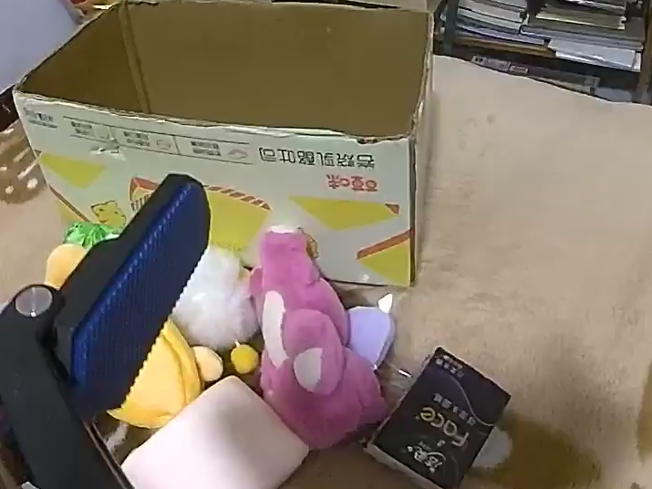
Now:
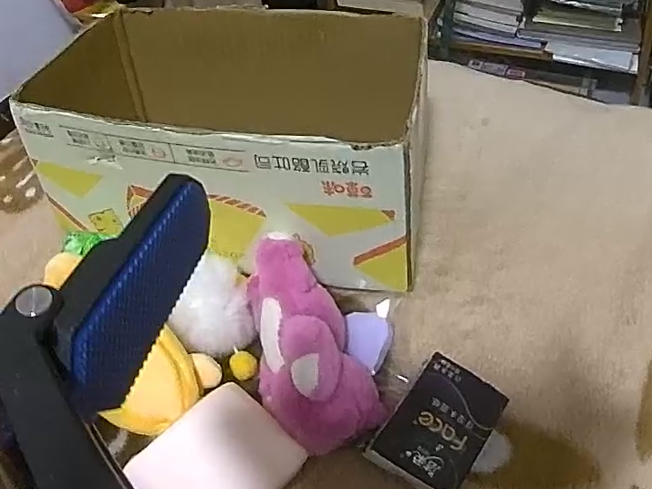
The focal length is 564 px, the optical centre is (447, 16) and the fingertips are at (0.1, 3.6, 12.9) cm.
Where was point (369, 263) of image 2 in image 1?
[373, 257]
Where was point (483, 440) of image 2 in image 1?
[485, 436]
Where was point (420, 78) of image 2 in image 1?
[426, 72]
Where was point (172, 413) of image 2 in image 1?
[174, 406]
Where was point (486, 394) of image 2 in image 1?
[488, 391]
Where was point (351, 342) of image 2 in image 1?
[354, 337]
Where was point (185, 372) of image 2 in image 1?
[187, 365]
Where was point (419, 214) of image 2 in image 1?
[423, 210]
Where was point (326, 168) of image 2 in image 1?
[331, 161]
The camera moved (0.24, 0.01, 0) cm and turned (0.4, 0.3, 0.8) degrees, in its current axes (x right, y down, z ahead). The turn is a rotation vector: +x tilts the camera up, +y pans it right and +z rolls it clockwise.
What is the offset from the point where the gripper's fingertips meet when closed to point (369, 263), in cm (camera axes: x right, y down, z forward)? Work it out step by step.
Match in image 1: (373, 257)
Lens distortion: too large to triangulate
Estimated depth: about 28.8 cm
Right of the camera: about -4.3 cm
Down from the camera: about 13.6 cm
From the fingertips = (right, down, depth) - fingertips = (-4.3, 13.6, 28.8) - (0.1, 3.6, 12.9) = (-4.4, 10.0, 15.9) cm
Between the fingers? no
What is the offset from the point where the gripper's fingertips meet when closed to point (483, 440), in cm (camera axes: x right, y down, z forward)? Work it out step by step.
Match in image 1: (485, 436)
Lens distortion: too large to triangulate
Estimated depth: about 21.1 cm
Right of the camera: about 1.7 cm
Down from the camera: about 20.0 cm
From the fingertips = (right, down, depth) - fingertips = (1.7, 20.0, 21.1) - (0.1, 3.6, 12.9) = (1.6, 16.4, 8.2) cm
Between the fingers? no
